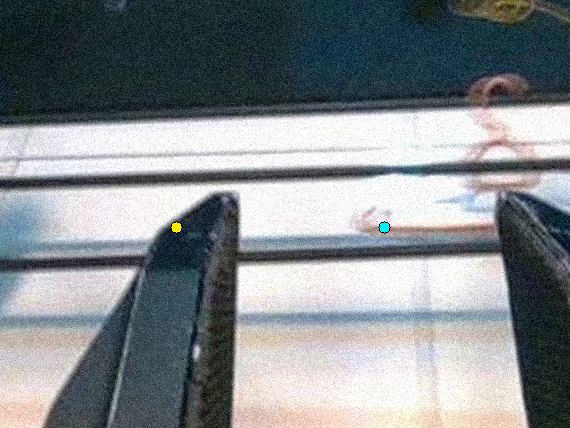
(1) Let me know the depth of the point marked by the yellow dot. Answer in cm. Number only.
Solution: 10.2
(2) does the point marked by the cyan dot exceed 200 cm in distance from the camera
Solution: no
